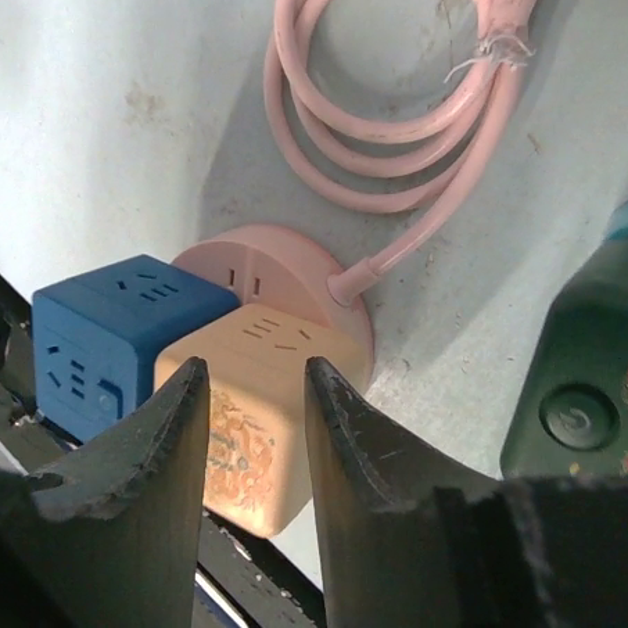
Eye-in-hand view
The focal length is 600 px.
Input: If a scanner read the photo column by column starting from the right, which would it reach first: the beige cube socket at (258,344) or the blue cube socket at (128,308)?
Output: The beige cube socket
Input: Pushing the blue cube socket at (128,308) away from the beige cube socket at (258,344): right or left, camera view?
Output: Left
